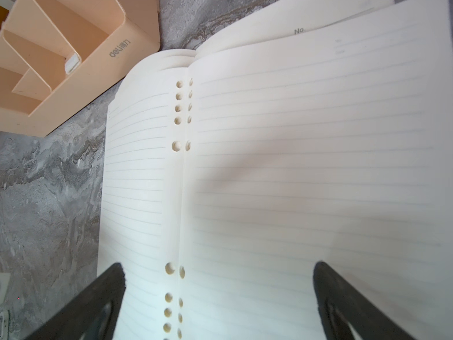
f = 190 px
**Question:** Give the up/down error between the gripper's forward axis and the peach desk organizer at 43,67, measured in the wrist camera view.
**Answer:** 8.0 cm up

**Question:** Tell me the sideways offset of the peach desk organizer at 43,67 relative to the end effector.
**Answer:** 24.0 cm to the left

